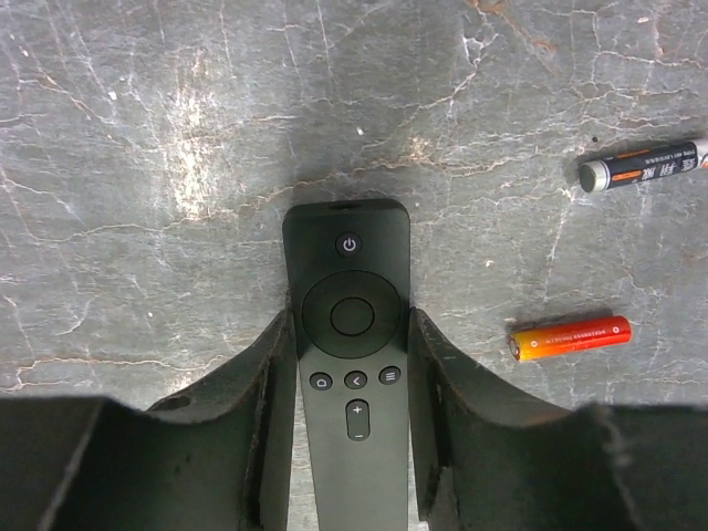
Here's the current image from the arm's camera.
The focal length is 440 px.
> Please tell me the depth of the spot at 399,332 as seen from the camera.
Estimated at 5.6 in.
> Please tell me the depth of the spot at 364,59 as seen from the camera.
Estimated at 4.7 in.
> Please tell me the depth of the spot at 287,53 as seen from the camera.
Estimated at 4.6 in.
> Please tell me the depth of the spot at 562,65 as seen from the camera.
Estimated at 5.0 in.
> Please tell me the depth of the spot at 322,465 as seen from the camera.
Estimated at 6.4 in.
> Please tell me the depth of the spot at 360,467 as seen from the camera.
Estimated at 6.5 in.
